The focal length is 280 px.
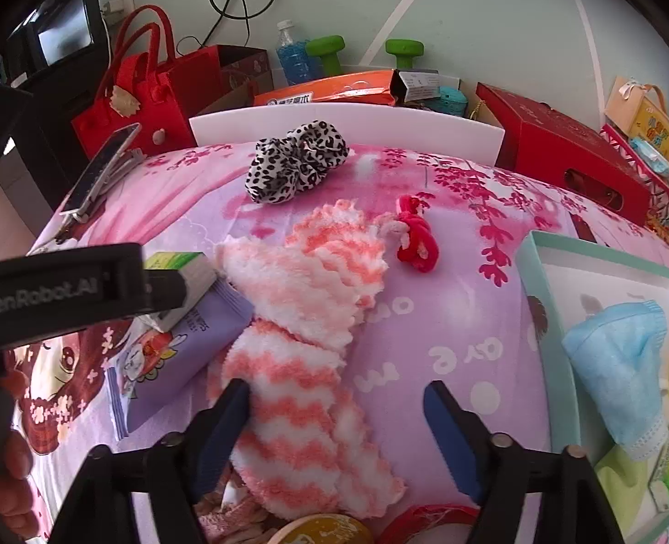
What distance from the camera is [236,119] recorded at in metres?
0.321

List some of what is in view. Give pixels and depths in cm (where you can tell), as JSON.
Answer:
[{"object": "white board", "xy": [343, 121], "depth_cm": 30.2}, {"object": "teal box", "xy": [531, 277], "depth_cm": 15.6}, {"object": "leopard scrunchie", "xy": [297, 162], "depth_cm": 22.0}, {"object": "blue mask", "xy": [618, 350]}, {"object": "fluffy pink-and-white striped sock", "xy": [302, 424], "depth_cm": 10.2}, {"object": "red hair tie", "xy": [417, 245]}]

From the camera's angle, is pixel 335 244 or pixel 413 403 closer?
pixel 413 403

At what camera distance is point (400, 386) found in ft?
0.435

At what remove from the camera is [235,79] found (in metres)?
0.411

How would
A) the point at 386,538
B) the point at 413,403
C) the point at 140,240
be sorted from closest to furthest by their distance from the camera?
the point at 386,538
the point at 413,403
the point at 140,240

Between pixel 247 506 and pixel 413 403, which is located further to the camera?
pixel 413 403

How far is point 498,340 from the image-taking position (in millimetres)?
146

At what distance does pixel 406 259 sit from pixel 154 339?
15.7 centimetres

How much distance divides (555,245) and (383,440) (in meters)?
0.184

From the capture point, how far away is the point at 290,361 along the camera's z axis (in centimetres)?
11.2

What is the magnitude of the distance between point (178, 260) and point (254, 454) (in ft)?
0.362

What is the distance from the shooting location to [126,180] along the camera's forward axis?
11.90 inches

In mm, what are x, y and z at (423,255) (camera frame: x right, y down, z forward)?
(54, -11, 166)

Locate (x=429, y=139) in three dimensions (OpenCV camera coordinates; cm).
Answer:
(11.1, -15.9, 29.4)

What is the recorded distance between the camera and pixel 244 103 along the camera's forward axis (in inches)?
17.94

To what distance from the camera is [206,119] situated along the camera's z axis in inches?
12.79

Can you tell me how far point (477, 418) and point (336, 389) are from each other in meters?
0.065
